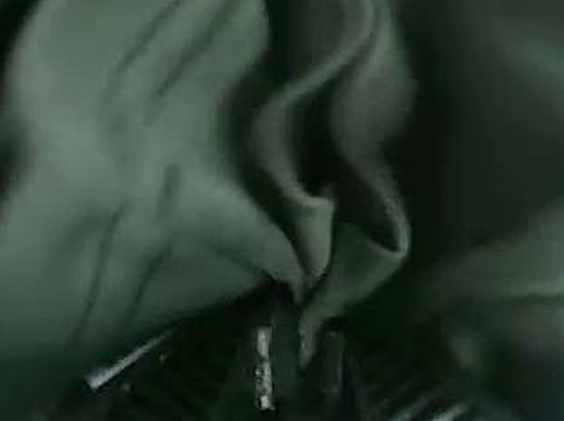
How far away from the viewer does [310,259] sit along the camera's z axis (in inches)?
5.21

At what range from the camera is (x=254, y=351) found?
119 millimetres

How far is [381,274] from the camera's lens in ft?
0.43

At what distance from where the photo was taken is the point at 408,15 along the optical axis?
0.418ft

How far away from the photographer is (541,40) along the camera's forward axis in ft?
0.39

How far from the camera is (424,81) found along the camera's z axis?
0.13m

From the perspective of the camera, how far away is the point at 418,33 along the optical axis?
128 mm

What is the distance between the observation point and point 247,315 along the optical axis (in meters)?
0.12
